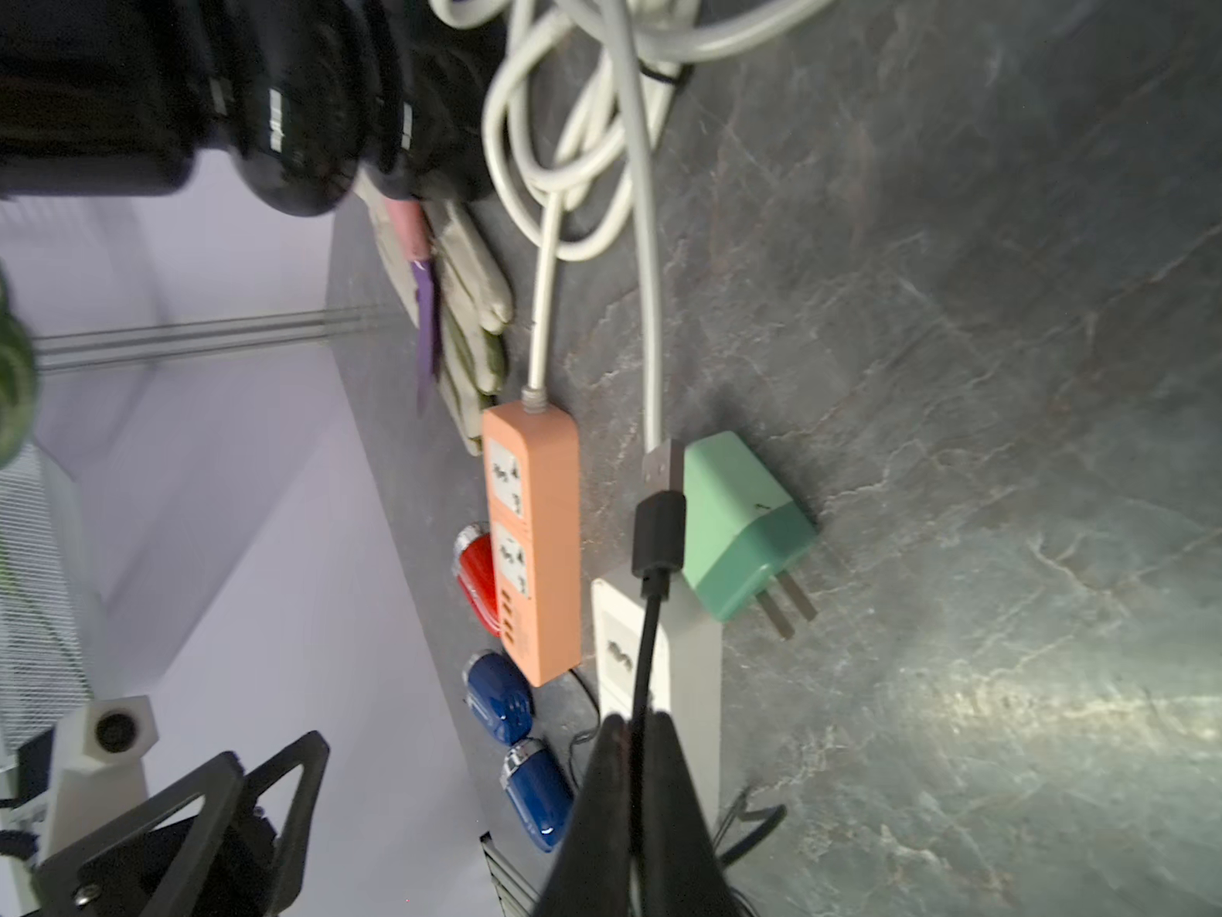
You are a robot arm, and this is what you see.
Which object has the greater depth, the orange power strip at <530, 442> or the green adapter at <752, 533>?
The orange power strip, I'd say.
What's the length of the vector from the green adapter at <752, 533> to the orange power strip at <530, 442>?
I'd say 12.9 centimetres.
